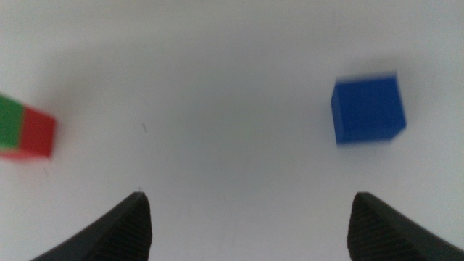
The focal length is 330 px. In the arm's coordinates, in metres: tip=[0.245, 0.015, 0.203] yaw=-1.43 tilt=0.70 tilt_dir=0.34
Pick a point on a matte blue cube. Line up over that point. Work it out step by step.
Matte blue cube: at (367, 109)
Spot straight below the gripper: (274, 237)
Gap right in the picture ≈ 0.086 m
Gap up in the picture ≈ 0.102 m
Picture right, in the arm's axes = (cos(yaw), sin(yaw)) = (cos(-1.43), sin(-1.43)) = (0.140, -0.990)
Picture up, in the arm's axes = (-sin(yaw), cos(yaw)) = (0.990, 0.140)
Move = gap right × picture right + gap up × picture up = 0.086 × (0.140, -0.990) + 0.102 × (0.990, 0.140) = (0.113, -0.071) m
New position = tip + move = (0.245, 0.015) + (0.113, -0.071) = (0.358, -0.056) m
Distance to move = √(0.113² + (-0.071)²) = 0.133 m
Lined up before the move (within 0.02 m)? 0.133 ≥ 0.02, so no
